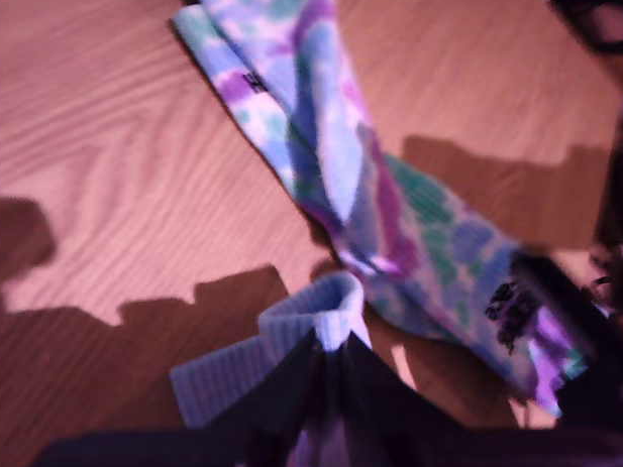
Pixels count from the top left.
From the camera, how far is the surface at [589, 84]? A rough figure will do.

Roughly 48 centimeters

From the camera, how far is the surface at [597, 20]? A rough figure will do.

Roughly 104 centimeters

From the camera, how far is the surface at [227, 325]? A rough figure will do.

Roughly 20 centimeters

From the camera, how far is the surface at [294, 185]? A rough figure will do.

Roughly 24 centimeters

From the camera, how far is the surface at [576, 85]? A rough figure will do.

Roughly 47 centimeters

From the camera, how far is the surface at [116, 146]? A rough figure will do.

Roughly 20 centimeters

